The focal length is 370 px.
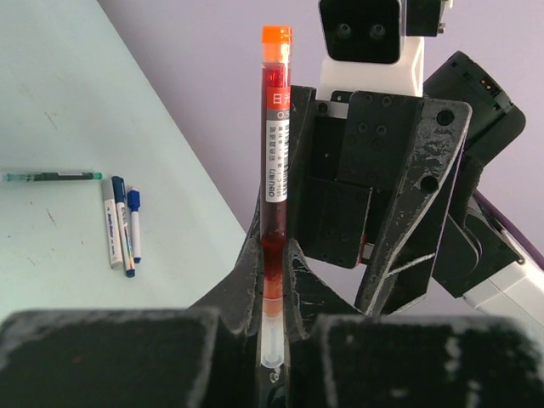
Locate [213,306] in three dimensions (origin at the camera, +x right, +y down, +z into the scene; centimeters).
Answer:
(-1.3, 2.3, 8.4)

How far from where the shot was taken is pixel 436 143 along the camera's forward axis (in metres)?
0.167

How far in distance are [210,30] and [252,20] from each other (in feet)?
0.270

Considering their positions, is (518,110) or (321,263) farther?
(321,263)

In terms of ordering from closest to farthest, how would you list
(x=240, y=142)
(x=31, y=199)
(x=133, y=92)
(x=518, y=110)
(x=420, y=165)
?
1. (x=420, y=165)
2. (x=518, y=110)
3. (x=31, y=199)
4. (x=133, y=92)
5. (x=240, y=142)

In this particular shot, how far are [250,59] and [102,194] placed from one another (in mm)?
358

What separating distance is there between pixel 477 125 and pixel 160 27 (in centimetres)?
64.5

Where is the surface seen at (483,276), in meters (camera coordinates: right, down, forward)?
(0.157, 0.054, 0.265)

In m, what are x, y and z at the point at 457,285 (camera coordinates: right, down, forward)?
(0.140, 0.061, 0.271)

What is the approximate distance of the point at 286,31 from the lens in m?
0.114

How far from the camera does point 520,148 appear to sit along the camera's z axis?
0.560m

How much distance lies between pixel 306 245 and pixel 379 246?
70mm

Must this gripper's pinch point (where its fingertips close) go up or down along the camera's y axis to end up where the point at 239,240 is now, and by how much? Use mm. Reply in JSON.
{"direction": "down", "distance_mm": 48}

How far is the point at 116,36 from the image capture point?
0.672m

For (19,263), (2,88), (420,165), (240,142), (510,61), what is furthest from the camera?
(240,142)

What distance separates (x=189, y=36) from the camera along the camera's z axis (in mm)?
685

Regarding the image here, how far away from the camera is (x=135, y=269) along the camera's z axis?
45.6 centimetres

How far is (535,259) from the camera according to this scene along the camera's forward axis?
0.941ft

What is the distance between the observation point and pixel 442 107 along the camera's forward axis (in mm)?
168

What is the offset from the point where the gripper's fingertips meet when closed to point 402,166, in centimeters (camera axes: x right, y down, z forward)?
(6.2, -3.6, 2.4)

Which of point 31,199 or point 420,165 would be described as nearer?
point 420,165

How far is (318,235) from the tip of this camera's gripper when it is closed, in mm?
72

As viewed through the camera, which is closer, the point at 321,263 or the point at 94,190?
the point at 94,190

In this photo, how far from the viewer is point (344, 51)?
0.651 ft

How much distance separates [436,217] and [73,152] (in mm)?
448

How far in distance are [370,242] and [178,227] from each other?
400 mm

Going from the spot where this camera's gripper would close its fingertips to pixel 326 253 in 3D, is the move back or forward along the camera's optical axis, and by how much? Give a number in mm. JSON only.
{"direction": "forward", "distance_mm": 67}
